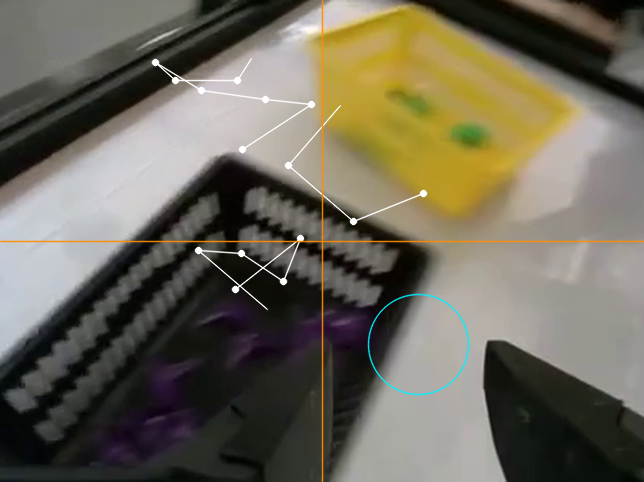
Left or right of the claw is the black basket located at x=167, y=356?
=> Left.
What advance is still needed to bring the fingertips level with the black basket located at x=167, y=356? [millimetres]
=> 105 mm.
